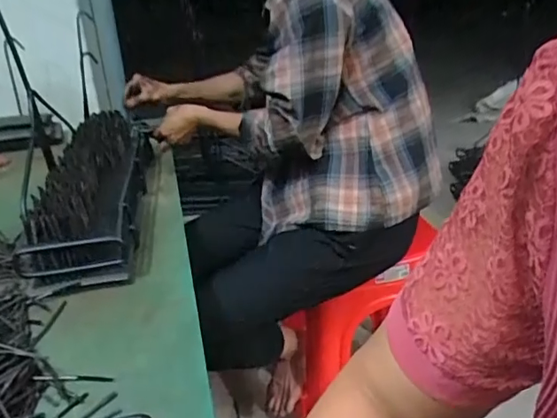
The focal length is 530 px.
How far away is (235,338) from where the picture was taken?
0.940 metres

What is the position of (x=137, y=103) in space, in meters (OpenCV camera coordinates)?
(-0.322, -0.242, 1.200)

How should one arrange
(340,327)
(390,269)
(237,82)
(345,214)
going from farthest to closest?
(237,82)
(340,327)
(390,269)
(345,214)

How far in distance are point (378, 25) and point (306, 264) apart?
46.8 centimetres

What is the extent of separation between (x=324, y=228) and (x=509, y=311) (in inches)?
26.30

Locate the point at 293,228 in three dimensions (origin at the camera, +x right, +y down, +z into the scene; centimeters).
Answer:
(2.7, 3.5, 95.7)

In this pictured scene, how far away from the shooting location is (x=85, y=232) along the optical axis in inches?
31.20

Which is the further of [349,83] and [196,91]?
[196,91]

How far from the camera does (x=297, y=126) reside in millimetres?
935

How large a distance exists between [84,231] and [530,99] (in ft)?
2.290

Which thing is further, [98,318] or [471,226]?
[98,318]

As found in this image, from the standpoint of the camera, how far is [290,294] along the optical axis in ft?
3.078

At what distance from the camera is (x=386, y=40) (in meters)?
0.998

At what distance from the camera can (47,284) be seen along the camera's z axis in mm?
748

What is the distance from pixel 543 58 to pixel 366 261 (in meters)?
0.754

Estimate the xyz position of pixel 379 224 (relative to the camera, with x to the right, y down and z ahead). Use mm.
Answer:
(179, 27, 933)

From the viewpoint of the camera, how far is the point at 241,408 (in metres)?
1.304

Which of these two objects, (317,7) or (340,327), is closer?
(317,7)

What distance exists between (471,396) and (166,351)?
1.357ft

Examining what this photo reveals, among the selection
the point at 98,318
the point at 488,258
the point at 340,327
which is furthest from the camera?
the point at 340,327

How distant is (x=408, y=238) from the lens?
1.016 m

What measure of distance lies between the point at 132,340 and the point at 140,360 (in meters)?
0.042

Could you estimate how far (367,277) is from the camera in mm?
1006
